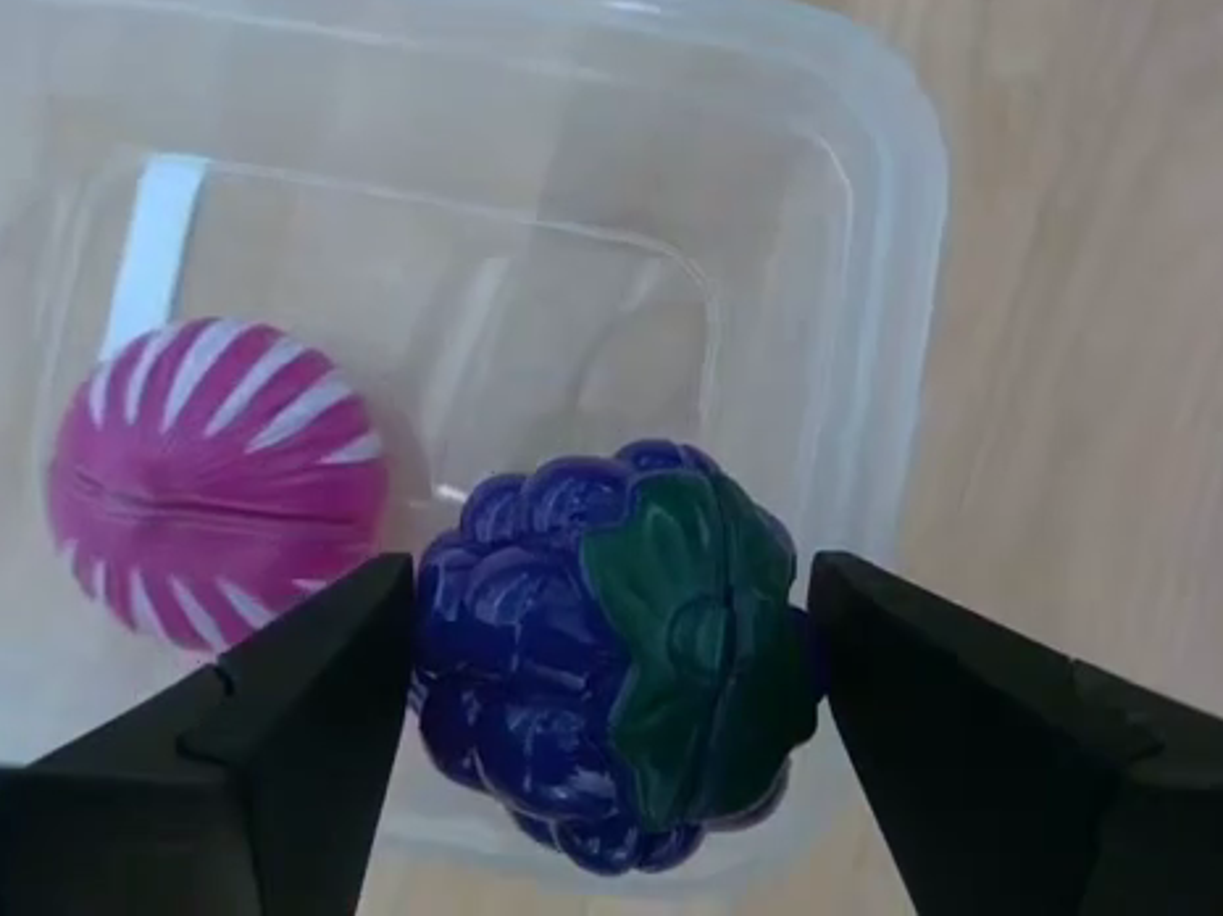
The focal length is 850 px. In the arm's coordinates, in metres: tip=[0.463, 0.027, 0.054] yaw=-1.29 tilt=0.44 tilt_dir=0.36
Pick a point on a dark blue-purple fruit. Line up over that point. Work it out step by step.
Dark blue-purple fruit: at (611, 654)
Going straight down, the gripper lands at: (622, 598)
Gap right in the picture ≈ -0.002 m
Gap up in the picture ≈ -0.004 m
Picture right, in the arm's axes = (cos(yaw), sin(yaw)) = (cos(-1.29), sin(-1.29)) = (0.277, -0.961)
Picture up, in the arm's axes = (-sin(yaw), cos(yaw)) = (0.961, 0.277)
Move = gap right * picture right + gap up * picture up = -0.002 * (0.277, -0.961) + (-0.004) * (0.961, 0.277) = (-0.004, 0.001) m
Target = tip + move = (0.463, 0.027) + (-0.004, 0.001) = (0.459, 0.028) m
Distance to move = sqrt((-0.004)^2 + 0.001^2) = 0.004 m
Already lined up (within 0.02 m)? 0.004 < 0.02, so yes
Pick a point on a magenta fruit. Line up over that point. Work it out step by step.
Magenta fruit: at (216, 488)
Going straight down, the gripper lands at: (622, 598)
Gap right in the picture ≈ -0.065 m
Gap up in the picture ≈ 0.016 m
Picture right, in the arm's axes = (cos(yaw), sin(yaw)) = (cos(-1.29), sin(-1.29)) = (0.277, -0.961)
Picture up, in the arm's axes = (-sin(yaw), cos(yaw)) = (0.961, 0.277)
Move = gap right * picture right + gap up * picture up = -0.065 * (0.277, -0.961) + 0.016 * (0.961, 0.277) = (-0.003, 0.067) m
Target = tip + move = (0.463, 0.027) + (-0.003, 0.067) = (0.460, 0.094) m
Distance to move = sqrt((-0.003)^2 + 0.067^2) = 0.067 m
Already lined up (within 0.02 m)? 0.067 >= 0.02, so no
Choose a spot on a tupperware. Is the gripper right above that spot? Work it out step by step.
Tupperware: at (850, 282)
Going straight down, the gripper lands at: (622, 598)
Gap right in the picture ≈ 0.048 m
Gap up in the picture ≈ 0.057 m
Picture right, in the arm's axes = (cos(yaw), sin(yaw)) = (cos(-1.29), sin(-1.29)) = (0.277, -0.961)
Picture up, in the arm's axes = (-sin(yaw), cos(yaw)) = (0.961, 0.277)
Move = gap right * picture right + gap up * picture up = 0.048 * (0.277, -0.961) + 0.057 * (0.961, 0.277) = (0.068, -0.030) m
Target = tip + move = (0.463, 0.027) + (0.068, -0.030) = (0.531, -0.003) m
Distance to move = sqrt(0.068^2 + (-0.030)^2) = 0.074 m
Lined up (within 0.02 m)? 0.074 >= 0.02, so no
